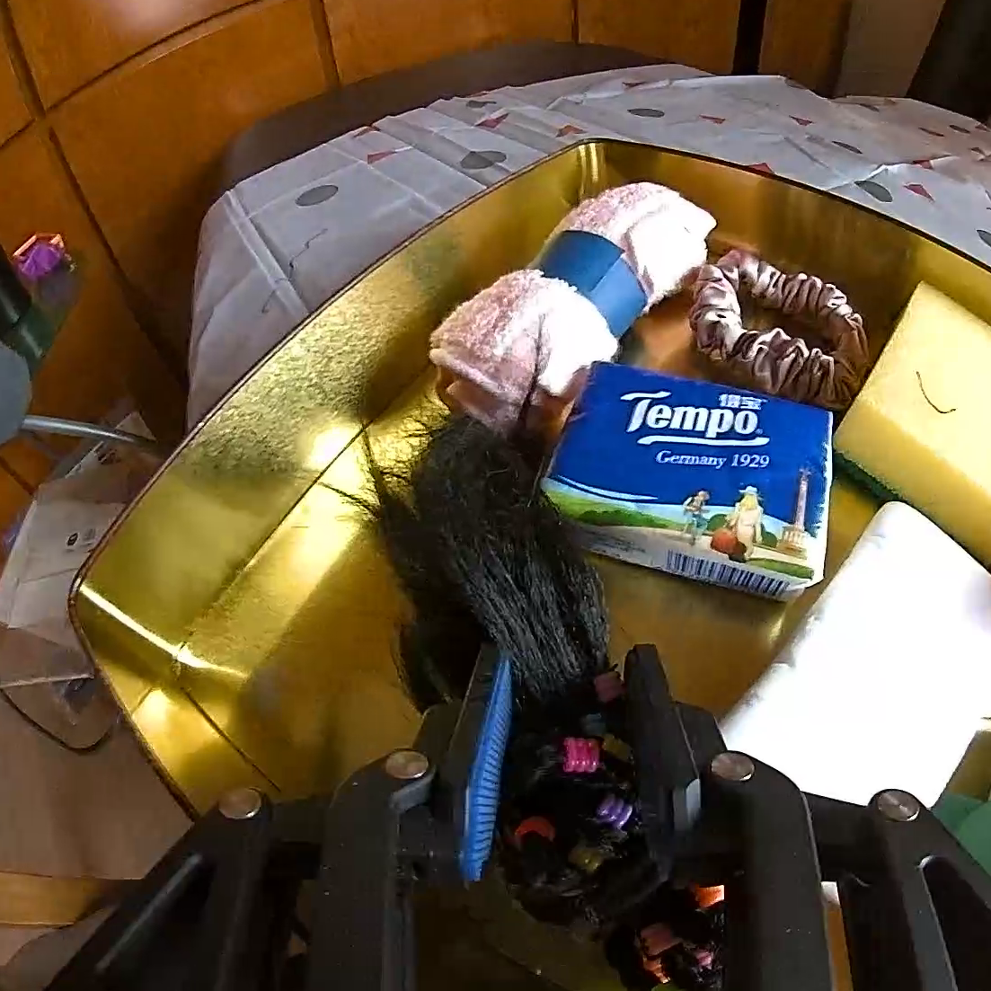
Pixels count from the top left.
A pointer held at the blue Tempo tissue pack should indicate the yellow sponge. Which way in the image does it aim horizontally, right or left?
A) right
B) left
A
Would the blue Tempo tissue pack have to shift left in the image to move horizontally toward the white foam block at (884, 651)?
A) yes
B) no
B
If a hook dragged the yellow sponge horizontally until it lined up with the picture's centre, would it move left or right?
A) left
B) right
A
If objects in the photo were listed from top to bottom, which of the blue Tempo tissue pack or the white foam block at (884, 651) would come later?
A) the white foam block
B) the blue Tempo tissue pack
A
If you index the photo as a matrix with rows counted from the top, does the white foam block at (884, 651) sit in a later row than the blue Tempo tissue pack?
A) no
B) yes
B
